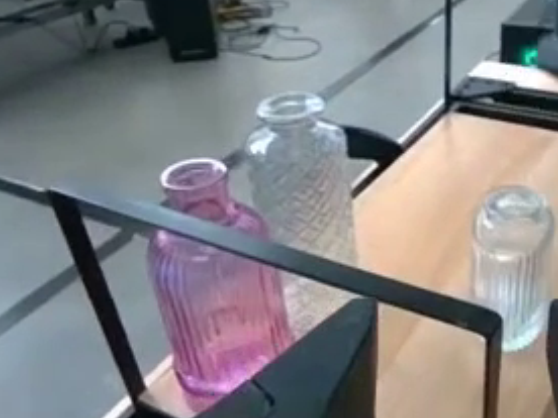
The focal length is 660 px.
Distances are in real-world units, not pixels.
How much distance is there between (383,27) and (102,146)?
5.963 ft

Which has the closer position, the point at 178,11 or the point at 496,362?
the point at 496,362

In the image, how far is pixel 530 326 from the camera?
0.334m

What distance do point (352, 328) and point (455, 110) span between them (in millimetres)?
638

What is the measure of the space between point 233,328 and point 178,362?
0.142ft

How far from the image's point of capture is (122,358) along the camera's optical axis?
0.365m

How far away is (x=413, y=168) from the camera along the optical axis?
21.24 inches

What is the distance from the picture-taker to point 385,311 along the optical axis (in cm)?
39.4

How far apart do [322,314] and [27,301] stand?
176.0 cm

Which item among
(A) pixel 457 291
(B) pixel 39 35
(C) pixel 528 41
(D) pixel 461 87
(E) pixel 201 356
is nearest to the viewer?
(E) pixel 201 356

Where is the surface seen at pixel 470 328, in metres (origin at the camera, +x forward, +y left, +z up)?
(0.189, -0.057, -0.036)

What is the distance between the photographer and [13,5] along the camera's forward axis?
393.4cm

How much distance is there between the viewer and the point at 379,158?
1.954 feet

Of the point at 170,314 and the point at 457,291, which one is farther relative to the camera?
the point at 457,291

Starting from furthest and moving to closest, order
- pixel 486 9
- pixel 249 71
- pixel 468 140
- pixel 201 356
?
pixel 486 9, pixel 249 71, pixel 468 140, pixel 201 356

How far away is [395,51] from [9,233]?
6.698 ft

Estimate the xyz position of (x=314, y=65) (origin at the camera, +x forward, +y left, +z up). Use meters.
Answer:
(3.353, -0.187, 0.726)

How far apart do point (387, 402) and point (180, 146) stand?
8.100ft

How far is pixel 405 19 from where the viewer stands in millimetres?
3872

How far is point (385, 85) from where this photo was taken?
306.1cm

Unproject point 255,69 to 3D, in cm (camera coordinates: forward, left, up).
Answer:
(341.0, 10.4, 70.5)

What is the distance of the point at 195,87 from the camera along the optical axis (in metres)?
3.277

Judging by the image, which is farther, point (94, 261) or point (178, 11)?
point (178, 11)
